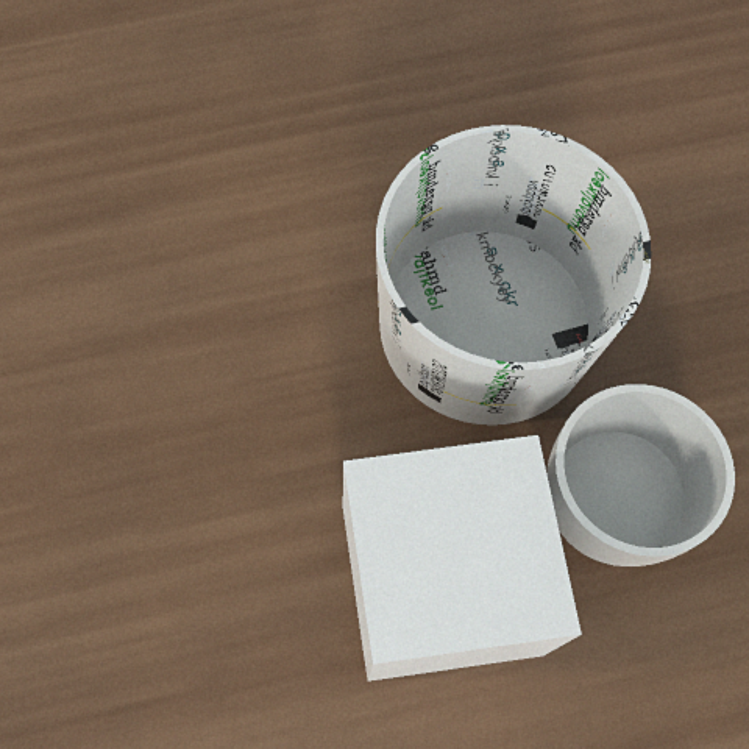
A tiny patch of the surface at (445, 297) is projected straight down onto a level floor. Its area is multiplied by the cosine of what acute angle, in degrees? Around 0 degrees.
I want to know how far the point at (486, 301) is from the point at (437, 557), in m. Around 0.11 metres.
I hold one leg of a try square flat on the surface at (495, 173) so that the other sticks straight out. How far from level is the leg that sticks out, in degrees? Around 3 degrees.
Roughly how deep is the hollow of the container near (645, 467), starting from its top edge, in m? Around 0.03 metres.
